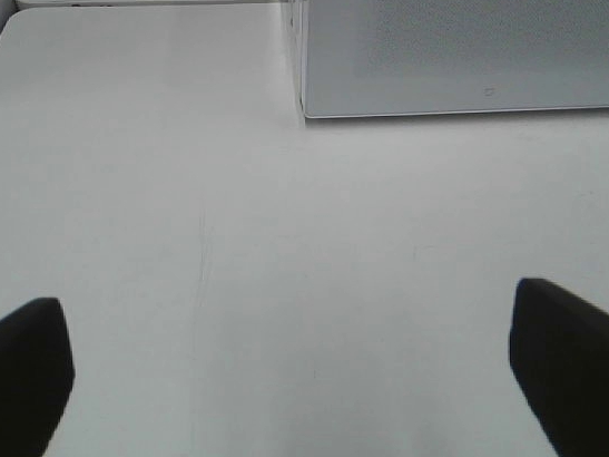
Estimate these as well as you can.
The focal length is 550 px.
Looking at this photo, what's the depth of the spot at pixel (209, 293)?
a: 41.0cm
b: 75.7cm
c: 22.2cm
a

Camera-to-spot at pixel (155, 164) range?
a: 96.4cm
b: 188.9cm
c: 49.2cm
c

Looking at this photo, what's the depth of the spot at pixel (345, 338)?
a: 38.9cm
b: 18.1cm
a

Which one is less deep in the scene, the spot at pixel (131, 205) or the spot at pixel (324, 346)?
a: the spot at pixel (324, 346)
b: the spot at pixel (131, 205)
a

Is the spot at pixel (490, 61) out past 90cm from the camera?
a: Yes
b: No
b

